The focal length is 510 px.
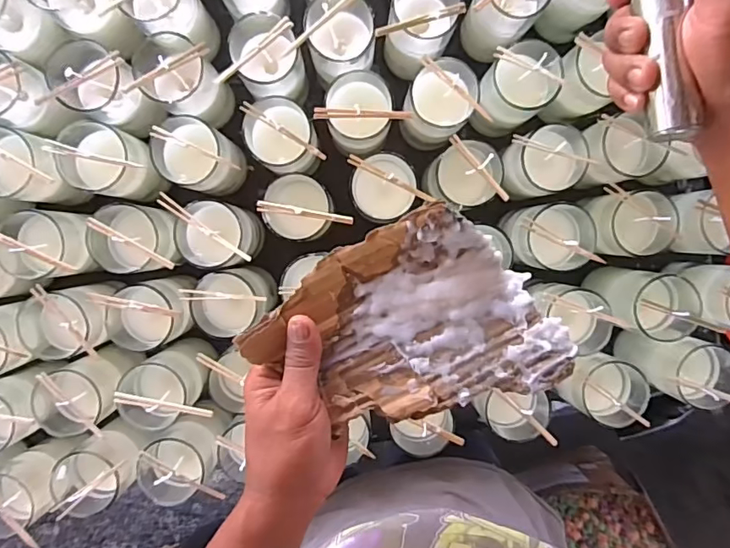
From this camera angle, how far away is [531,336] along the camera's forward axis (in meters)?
0.321

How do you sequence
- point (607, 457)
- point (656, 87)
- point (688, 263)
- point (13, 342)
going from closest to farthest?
point (656, 87) → point (13, 342) → point (688, 263) → point (607, 457)

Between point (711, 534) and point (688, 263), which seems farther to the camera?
point (711, 534)

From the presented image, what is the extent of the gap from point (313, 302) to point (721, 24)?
0.277 metres

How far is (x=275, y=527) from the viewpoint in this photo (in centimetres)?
31.5

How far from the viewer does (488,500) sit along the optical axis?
0.543 metres

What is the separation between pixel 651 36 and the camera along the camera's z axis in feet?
0.996

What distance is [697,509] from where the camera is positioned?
1.365m

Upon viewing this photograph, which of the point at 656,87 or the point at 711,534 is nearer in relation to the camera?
the point at 656,87

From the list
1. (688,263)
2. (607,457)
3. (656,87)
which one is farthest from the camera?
(607,457)

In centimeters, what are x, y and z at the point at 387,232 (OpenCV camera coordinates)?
(1.4, -2.6, 32.2)

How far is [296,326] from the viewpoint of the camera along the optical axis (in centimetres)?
32.4

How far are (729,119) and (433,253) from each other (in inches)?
7.33

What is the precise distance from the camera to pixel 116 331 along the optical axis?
1.665 feet

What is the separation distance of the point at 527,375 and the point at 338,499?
37.3cm

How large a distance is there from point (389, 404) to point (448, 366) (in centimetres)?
4.6

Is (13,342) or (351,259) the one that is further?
(13,342)

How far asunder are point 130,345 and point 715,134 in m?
0.503

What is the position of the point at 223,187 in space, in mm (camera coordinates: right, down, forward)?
(-155, -95, 558)

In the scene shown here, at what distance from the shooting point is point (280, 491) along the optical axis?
1.018 feet

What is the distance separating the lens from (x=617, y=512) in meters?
1.146

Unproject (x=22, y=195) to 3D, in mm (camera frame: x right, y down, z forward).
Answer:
(-336, -77, 500)

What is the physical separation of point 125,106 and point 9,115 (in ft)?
0.362
